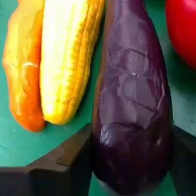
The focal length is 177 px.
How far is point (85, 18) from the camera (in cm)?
12.0
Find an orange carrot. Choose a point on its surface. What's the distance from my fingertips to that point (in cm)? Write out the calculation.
Where the fingertips would meet: pixel (129, 130), depth ~ 11.0 cm
Orange carrot: pixel (24, 71), depth ~ 12.1 cm
Ahead = object depth - fingertip depth = 12.1 - 11.0 = 1.1 cm
Right of the fingertips ~ -7.1 cm
Down from the fingertips ~ -3.9 cm
Total distance = sqrt(ahead**2 + right**2 + down**2) = sqrt(1.1**2 + (-7.1)**2 + (-3.9)**2) = 8.2 cm
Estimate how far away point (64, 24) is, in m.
0.117
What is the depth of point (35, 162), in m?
0.061
